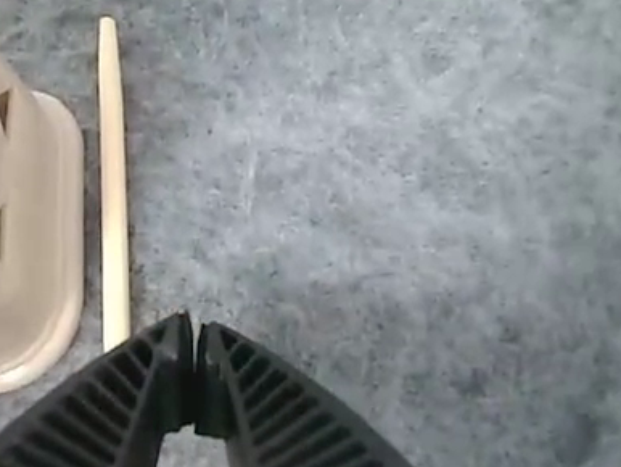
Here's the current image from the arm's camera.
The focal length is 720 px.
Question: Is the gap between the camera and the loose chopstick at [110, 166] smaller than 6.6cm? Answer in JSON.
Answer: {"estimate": false}

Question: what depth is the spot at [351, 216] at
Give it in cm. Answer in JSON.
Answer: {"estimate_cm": 15.5}

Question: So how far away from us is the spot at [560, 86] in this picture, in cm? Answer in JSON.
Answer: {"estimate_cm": 15.8}

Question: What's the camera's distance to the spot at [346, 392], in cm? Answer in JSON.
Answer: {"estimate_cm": 14.3}

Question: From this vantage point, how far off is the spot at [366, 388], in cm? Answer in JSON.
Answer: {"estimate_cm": 14.3}

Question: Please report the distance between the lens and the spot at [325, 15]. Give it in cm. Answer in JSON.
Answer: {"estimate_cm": 17.4}

